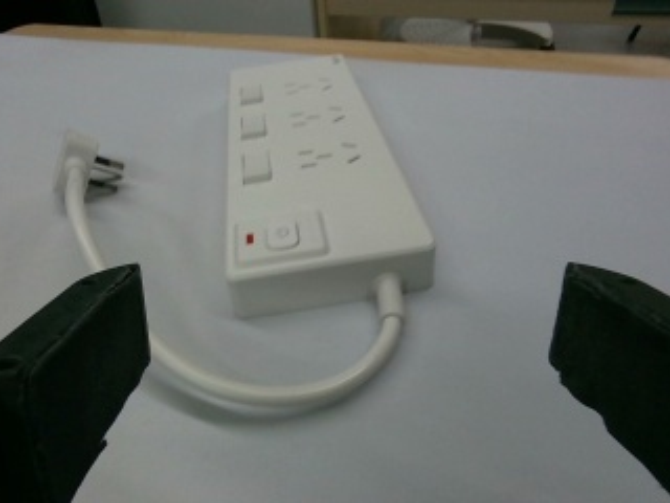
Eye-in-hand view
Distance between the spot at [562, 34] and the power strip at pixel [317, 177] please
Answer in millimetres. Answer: 2136 millimetres
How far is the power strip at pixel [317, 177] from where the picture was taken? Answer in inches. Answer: 8.7 inches
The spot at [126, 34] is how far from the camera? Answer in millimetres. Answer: 560 millimetres
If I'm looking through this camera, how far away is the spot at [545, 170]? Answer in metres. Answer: 0.254 metres
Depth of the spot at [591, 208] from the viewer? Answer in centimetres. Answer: 22.9 centimetres
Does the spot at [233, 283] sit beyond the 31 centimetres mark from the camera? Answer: no
